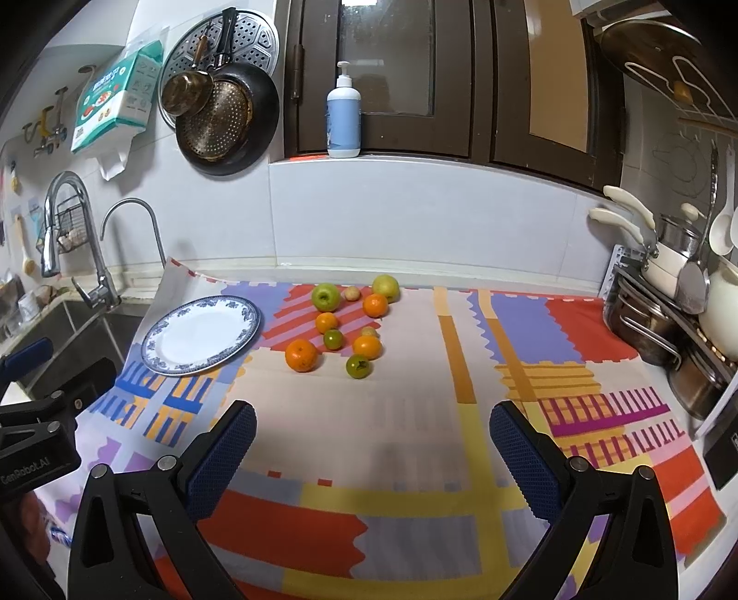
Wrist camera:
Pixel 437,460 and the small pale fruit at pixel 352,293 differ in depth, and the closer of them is pixel 437,460.
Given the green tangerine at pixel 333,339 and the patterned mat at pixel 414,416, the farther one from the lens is the green tangerine.
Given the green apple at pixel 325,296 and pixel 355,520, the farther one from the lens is the green apple at pixel 325,296.
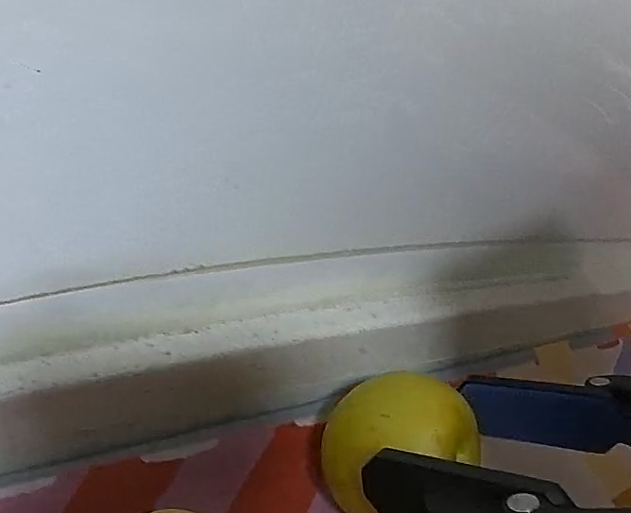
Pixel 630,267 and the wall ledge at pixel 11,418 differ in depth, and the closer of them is the wall ledge at pixel 11,418.
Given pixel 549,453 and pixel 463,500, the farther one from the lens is pixel 549,453.
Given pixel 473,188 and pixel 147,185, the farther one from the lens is pixel 473,188.
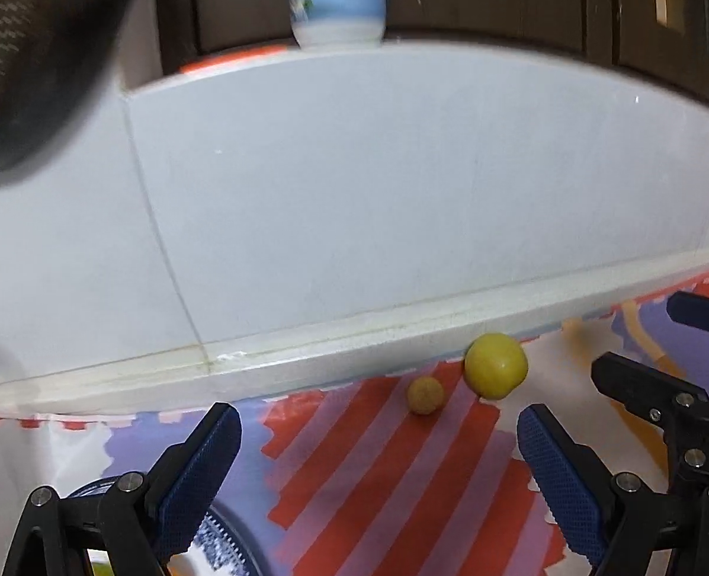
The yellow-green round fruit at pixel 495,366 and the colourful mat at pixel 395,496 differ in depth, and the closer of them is the colourful mat.
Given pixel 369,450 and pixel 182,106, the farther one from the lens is pixel 369,450.
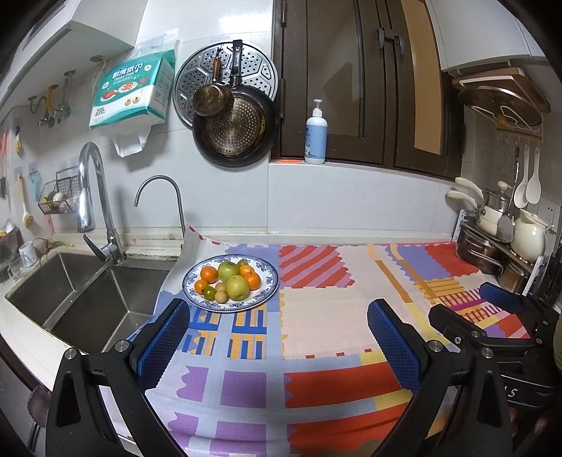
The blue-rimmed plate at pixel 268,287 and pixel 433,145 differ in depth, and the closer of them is the blue-rimmed plate at pixel 268,287.
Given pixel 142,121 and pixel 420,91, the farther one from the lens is pixel 420,91.
